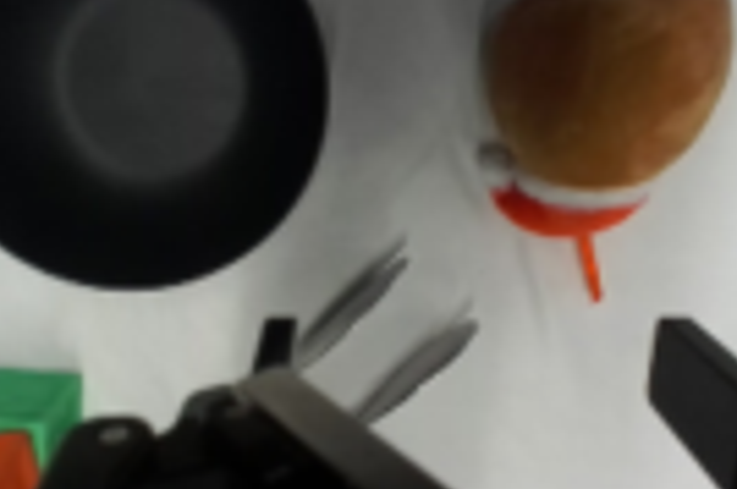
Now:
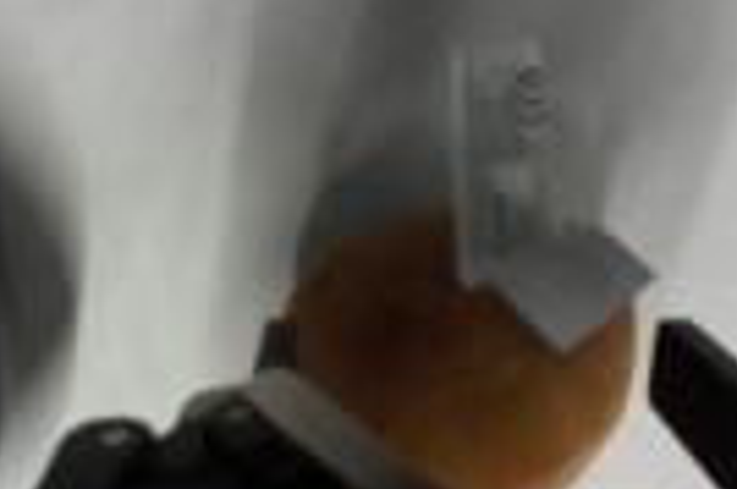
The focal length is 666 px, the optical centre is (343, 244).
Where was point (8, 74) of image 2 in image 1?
out of view
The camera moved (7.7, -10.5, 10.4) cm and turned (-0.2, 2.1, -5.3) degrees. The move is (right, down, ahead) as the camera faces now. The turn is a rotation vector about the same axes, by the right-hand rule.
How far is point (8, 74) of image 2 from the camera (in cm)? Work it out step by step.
Same point in image 1: out of view, so can't triangulate
Depth by eye ≈ 20.6 cm
